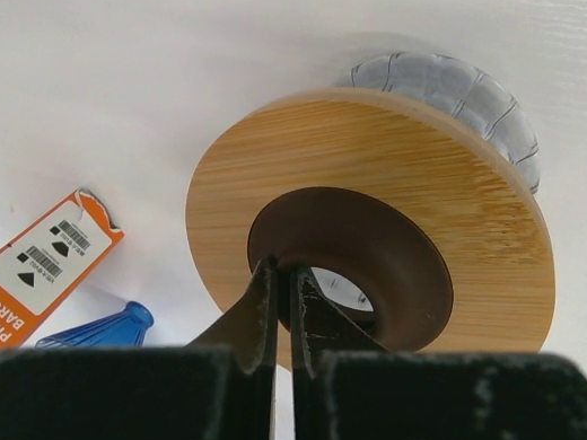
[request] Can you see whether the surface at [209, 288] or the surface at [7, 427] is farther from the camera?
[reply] surface at [209, 288]
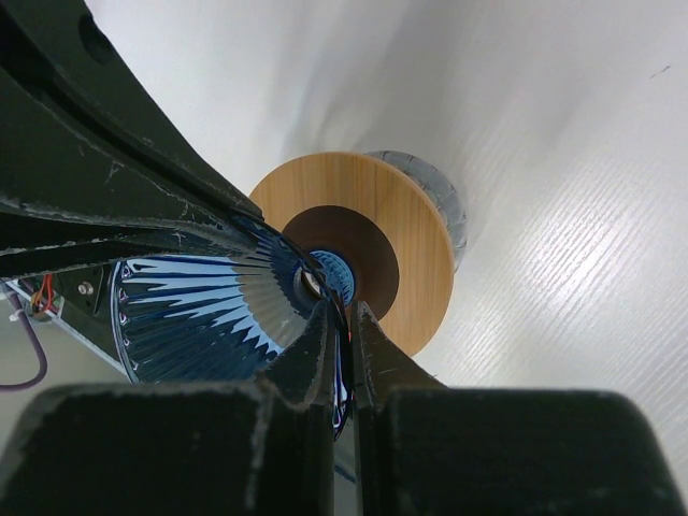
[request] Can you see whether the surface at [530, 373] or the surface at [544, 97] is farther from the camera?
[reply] surface at [530, 373]
